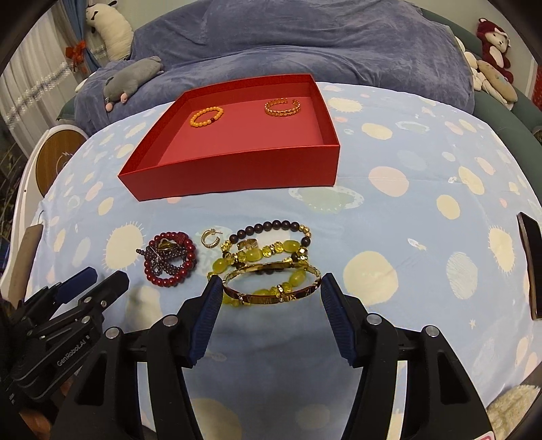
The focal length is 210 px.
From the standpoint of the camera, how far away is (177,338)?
0.225 feet

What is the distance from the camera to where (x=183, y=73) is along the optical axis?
2.566 feet

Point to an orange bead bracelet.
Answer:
(207,117)

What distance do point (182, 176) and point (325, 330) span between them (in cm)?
18.9

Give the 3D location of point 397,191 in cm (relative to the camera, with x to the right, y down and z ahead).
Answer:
(13.3, -3.9, 19.1)

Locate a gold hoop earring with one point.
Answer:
[210, 239]

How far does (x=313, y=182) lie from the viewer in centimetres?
19.8

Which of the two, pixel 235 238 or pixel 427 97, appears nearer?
pixel 235 238

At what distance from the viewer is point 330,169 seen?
0.183m

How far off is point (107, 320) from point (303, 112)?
377 mm

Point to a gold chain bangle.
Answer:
(282, 107)

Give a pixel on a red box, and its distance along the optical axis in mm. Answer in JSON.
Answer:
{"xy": [237, 169], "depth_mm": 187}

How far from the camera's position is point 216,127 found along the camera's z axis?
299 mm

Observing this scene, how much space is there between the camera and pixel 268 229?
18.4 centimetres

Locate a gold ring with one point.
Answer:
[246, 244]

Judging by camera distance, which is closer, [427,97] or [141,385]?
[141,385]

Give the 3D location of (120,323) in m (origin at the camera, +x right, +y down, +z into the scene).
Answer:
(-0.146, 0.092, 0.148)

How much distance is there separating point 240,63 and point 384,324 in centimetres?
99.9

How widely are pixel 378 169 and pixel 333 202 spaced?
78 millimetres

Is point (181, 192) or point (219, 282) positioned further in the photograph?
point (181, 192)

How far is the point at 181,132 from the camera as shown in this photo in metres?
0.309

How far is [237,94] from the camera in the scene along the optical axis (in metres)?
0.327
